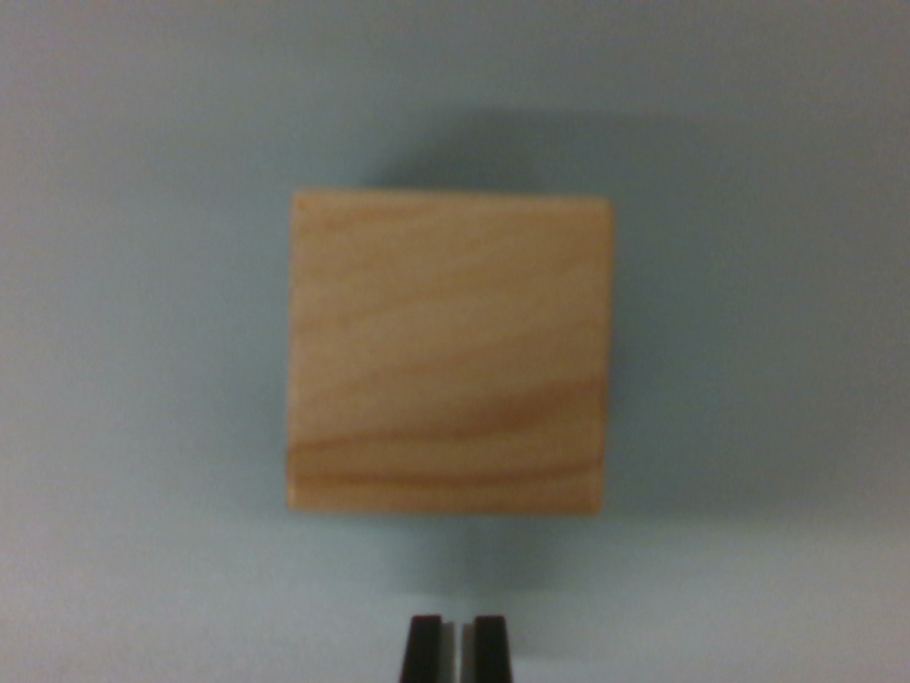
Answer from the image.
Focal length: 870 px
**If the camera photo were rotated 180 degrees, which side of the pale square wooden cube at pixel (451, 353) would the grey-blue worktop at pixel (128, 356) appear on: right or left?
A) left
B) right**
B)

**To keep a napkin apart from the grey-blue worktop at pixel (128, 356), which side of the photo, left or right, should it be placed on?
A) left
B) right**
B)

